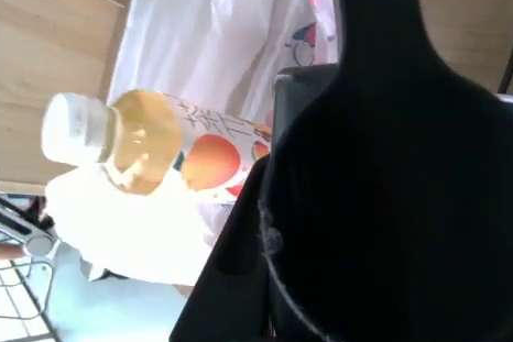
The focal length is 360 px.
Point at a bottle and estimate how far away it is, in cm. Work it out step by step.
Pixel: (148, 135)
Edges: (150, 192), (160, 94)
Span in the image = sqrt((160 - 150)^2 + (192 - 94)^2) = 99 px
Physical span: about 6.4 cm
Depth = focal length * physical span / span in the image = 360 * 6.4 / 99 = 23.3 cm
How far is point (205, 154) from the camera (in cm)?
24.5
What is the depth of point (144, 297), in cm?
170.4
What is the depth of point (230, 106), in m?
0.349
